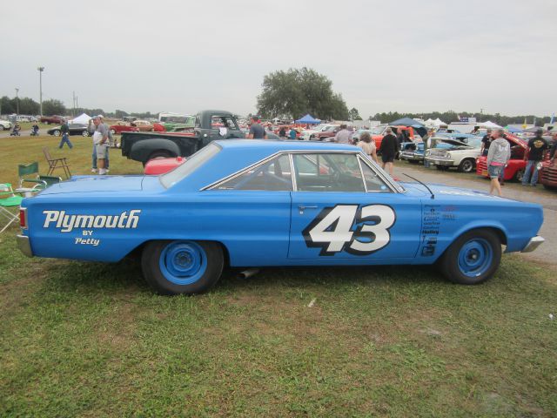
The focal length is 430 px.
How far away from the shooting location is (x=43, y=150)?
10.5 m

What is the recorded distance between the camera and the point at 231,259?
4.04 meters

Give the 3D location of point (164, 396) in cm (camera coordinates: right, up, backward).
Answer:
(-71, -116, -264)

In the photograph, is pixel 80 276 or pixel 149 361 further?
pixel 80 276

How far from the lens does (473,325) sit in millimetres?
3742

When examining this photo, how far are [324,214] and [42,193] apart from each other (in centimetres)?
262

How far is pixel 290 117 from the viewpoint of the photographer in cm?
6347

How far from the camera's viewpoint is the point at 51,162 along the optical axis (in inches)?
443

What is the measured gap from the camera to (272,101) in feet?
209

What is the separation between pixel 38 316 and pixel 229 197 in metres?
1.88

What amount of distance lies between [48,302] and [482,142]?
15.9m

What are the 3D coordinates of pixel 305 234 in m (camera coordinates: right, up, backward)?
(0.26, -0.24, -4.07)

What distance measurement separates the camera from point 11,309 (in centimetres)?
366

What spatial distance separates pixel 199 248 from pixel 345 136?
1150cm

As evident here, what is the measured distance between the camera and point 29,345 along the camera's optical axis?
3.13m

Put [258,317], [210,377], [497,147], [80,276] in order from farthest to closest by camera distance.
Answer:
[497,147] > [80,276] > [258,317] > [210,377]

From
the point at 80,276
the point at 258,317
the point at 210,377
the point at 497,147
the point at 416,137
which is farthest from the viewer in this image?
the point at 416,137

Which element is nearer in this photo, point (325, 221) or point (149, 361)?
point (149, 361)

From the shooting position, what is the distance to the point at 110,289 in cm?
413

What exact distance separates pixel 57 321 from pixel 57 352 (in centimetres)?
50

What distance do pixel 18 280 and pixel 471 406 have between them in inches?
164

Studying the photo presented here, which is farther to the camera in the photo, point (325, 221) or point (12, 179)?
point (12, 179)

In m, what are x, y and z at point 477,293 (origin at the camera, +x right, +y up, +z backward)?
(2.06, -0.87, -4.44)
